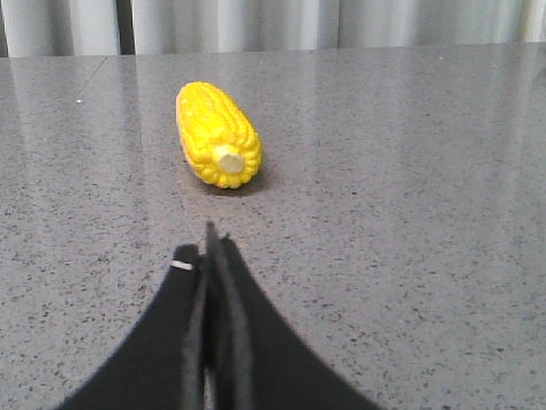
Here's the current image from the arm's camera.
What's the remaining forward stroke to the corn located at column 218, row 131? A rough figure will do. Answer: Estimated 0.24 metres.
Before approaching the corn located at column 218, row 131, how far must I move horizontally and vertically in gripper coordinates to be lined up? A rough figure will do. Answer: It's 0.01 metres to the right and 0.06 metres down in the gripper's frame.
